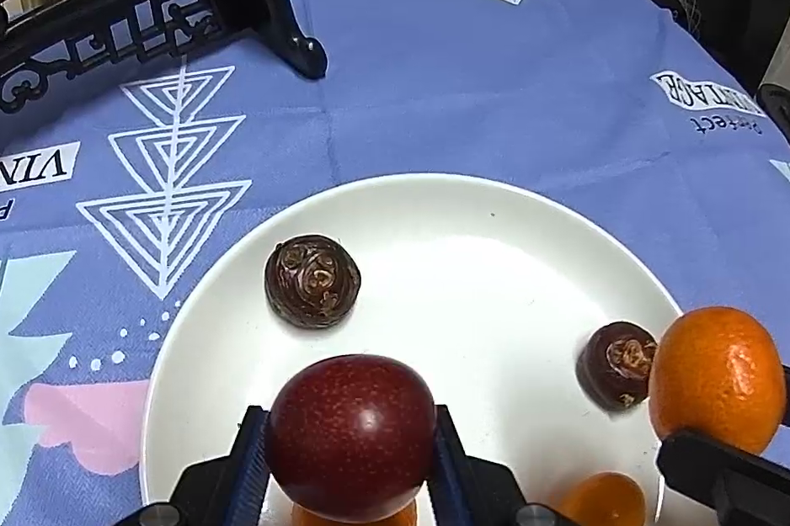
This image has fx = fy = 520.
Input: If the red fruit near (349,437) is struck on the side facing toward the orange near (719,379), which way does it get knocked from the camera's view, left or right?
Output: left
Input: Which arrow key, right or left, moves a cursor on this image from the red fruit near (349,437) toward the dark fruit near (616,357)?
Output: right
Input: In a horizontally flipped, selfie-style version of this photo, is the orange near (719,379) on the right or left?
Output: left
